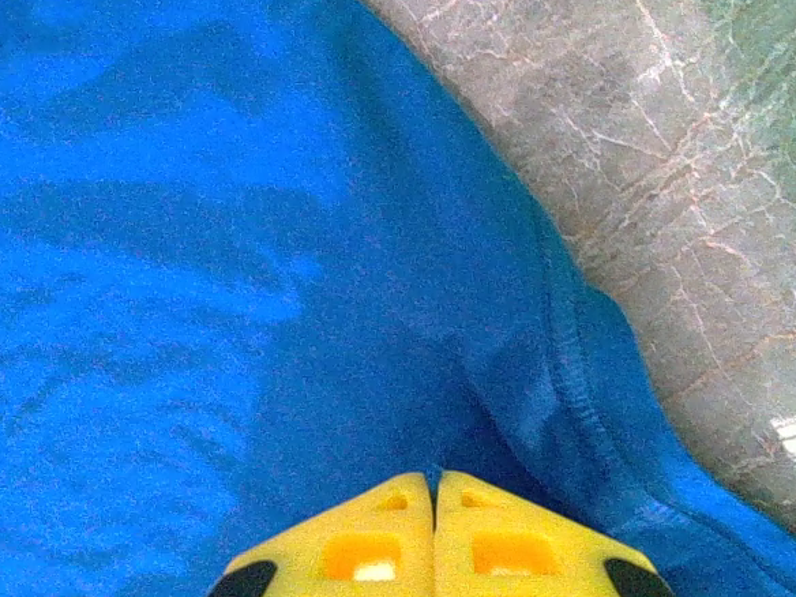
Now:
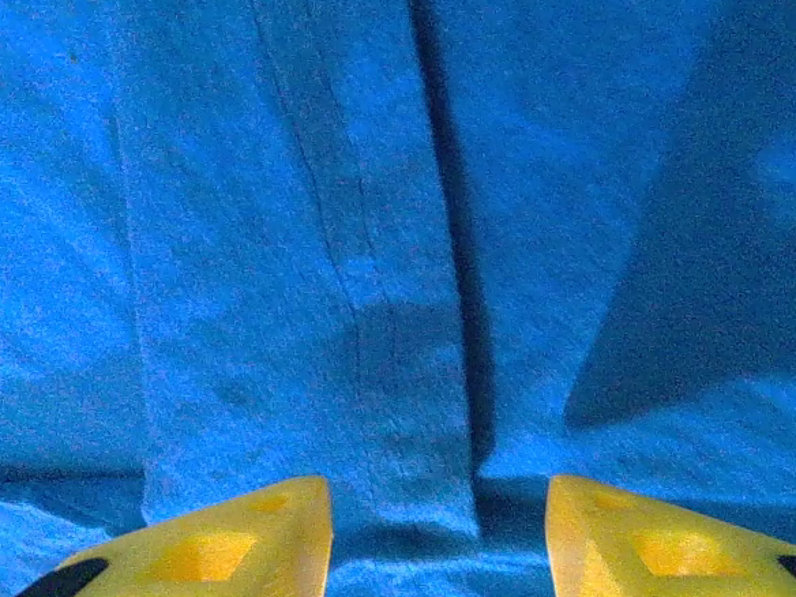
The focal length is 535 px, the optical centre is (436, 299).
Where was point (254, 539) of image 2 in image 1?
on the gripper
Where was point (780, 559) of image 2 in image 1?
on the gripper
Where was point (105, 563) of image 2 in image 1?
on the gripper
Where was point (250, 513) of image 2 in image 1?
on the gripper
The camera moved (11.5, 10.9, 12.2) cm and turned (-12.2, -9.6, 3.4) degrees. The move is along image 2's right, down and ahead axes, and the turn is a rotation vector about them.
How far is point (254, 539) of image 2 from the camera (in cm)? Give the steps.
In image 1: it moves with the camera, so can't triangulate
Depth by eye: about 7.0 cm
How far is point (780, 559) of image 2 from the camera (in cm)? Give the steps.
In image 1: it moves with the camera, so can't triangulate
Depth by eye: about 6.3 cm
